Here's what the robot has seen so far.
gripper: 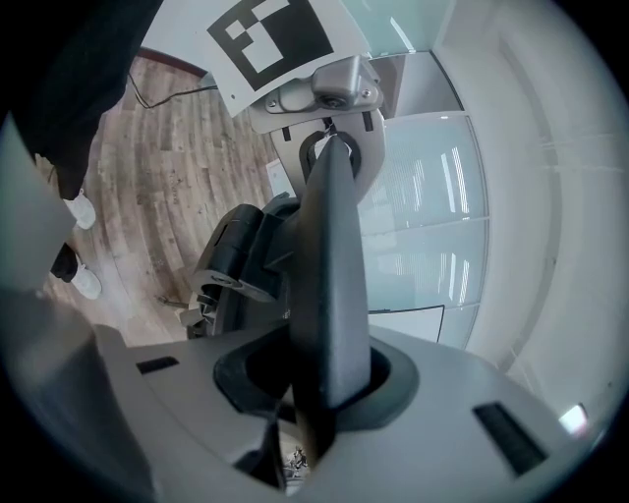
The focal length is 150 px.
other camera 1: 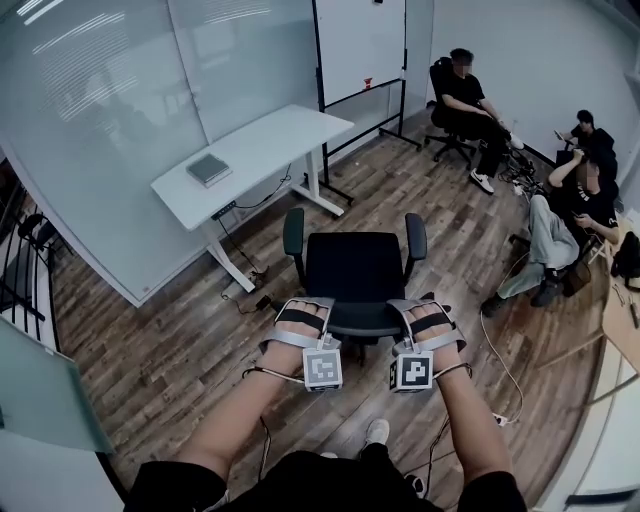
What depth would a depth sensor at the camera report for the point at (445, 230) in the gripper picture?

~1.21 m

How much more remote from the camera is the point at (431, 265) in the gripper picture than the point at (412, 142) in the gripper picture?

~0.29 m

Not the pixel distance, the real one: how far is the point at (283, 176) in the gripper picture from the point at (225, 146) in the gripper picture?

~0.68 m

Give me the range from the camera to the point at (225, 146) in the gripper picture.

~1.05 m

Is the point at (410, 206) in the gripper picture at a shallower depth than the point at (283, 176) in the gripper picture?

yes

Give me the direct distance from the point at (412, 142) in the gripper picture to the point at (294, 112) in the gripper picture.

~1.59 m

